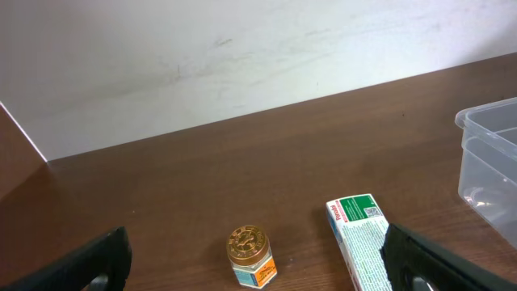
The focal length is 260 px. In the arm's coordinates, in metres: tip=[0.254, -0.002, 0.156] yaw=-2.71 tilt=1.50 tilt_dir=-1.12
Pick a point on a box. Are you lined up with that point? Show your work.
Box: at (358, 221)
Spot straight below the gripper: below the picture
Gap right in the picture ~ 0.072 m
Gap up in the picture ~ 0.124 m
Picture right, in the arm's axes = (cos(yaw), sin(yaw)) = (cos(-2.71), sin(-2.71)) = (-0.908, -0.418)
Picture up, in the arm's axes = (-sin(yaw), cos(yaw)) = (0.418, -0.908)
Move = gap right * picture right + gap up * picture up = 0.072 * (-0.908, -0.418) + 0.124 * (0.418, -0.908) = (-0.014, -0.143) m
Goal = tip + move = (0.254, -0.002) + (-0.014, -0.143) = (0.240, -0.145) m
Length of the move = sqrt((-0.014)**2 + (-0.143)**2) = 0.144 m
Lined up (within 0.02 m)? 0.144 >= 0.02, so no
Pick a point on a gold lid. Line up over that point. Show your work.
Gold lid: at (248, 242)
Spot straight below the gripper: below the picture
Gap right in the picture ~ -0.035 m
Gap up in the picture ~ 0.099 m
Picture right, in the arm's axes = (cos(yaw), sin(yaw)) = (cos(-2.71), sin(-2.71)) = (-0.908, -0.418)
Picture up, in the arm's axes = (-sin(yaw), cos(yaw)) = (0.418, -0.908)
Move = gap right * picture right + gap up * picture up = -0.035 * (-0.908, -0.418) + 0.099 * (0.418, -0.908) = (0.073, -0.075) m
Goal = tip + move = (0.254, -0.002) + (0.073, -0.075) = (0.327, -0.077) m
Length of the move = sqrt(0.073**2 + (-0.075)**2) = 0.105 m
Lined up before the move (within 0.02 m)? 0.105 >= 0.02, so no
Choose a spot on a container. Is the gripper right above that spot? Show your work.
Container: at (487, 121)
Spot straight below the gripper: below the picture
Gap right in the picture ~ 0.215 m
Gap up in the picture ~ 0.172 m
Picture right, in the arm's axes = (cos(yaw), sin(yaw)) = (cos(-2.71), sin(-2.71)) = (-0.908, -0.418)
Picture up, in the arm's axes = (-sin(yaw), cos(yaw)) = (0.418, -0.908)
Move = gap right * picture right + gap up * picture up = 0.215 * (-0.908, -0.418) + 0.172 * (0.418, -0.908) = (-0.123, -0.246) m
Goal = tip + move = (0.254, -0.002) + (-0.123, -0.246) = (0.131, -0.248) m
Length of the move = sqrt((-0.123)**2 + (-0.246)**2) = 0.275 m
Lined up (within 0.02 m)? 0.275 >= 0.02, so no
